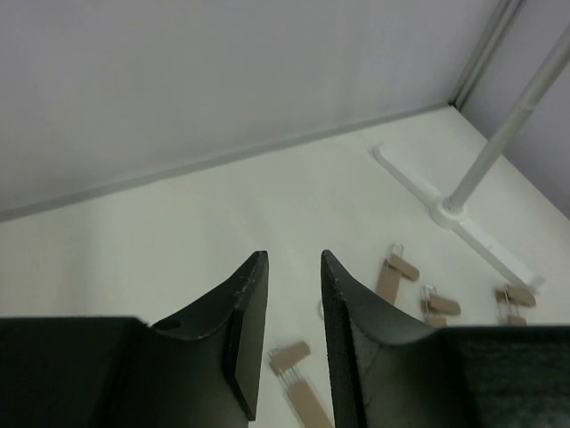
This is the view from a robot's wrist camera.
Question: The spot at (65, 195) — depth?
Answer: 60.3 cm.

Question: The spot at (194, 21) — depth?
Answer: 47.5 cm.

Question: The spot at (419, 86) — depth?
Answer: 77.4 cm.

